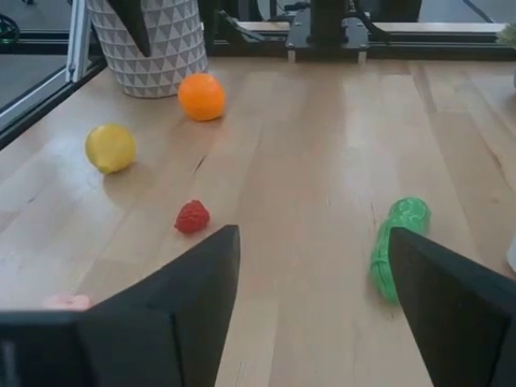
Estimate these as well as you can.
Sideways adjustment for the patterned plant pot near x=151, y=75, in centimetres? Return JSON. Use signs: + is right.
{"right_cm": -17.8}
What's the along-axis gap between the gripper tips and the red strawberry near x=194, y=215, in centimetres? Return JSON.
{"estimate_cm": 15.2}
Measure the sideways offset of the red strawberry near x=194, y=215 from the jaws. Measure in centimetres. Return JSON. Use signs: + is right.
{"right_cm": -8.0}
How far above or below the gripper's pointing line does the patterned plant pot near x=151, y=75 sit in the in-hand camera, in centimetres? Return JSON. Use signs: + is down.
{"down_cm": -3.7}
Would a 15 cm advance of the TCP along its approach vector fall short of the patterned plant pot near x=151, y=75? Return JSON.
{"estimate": true}
